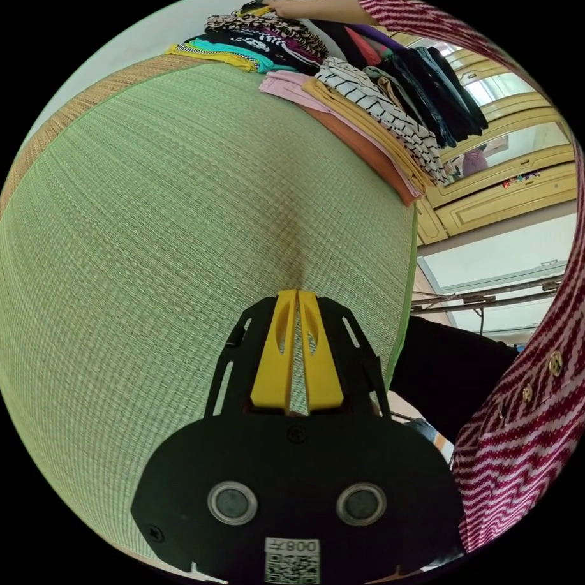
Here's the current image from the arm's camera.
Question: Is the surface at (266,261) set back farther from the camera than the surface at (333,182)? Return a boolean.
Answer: False

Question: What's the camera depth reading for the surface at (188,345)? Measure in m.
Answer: 0.164

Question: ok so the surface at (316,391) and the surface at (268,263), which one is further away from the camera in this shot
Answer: surface at (268,263)

